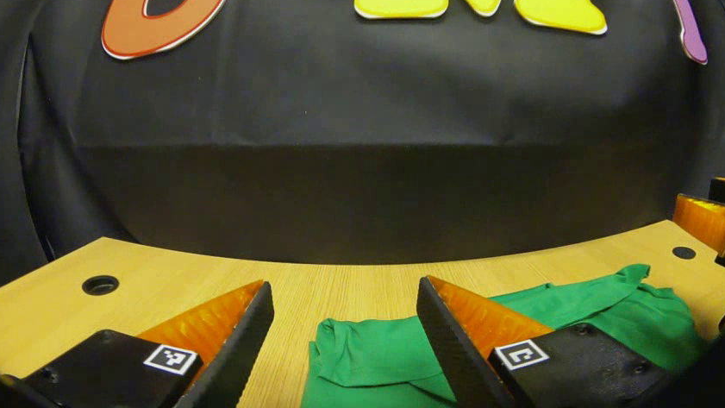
### closer one? the point at x=165, y=260 / the point at x=465, y=43
point at x=465, y=43

### The point at x=399, y=317 — depth in cm?
23.6

### What is the distance between the camera and the point at x=483, y=166 in cm?
25.7

### Tell me the distance from the viewpoint to the point at x=478, y=160. Answer in cm.
25.4

### Work out how far the point at x=213, y=25 is from the camera's viewpoint. Answer in cm.
21.2

### How far is the point at x=394, y=130 from where the picture was taken in cm?
24.3

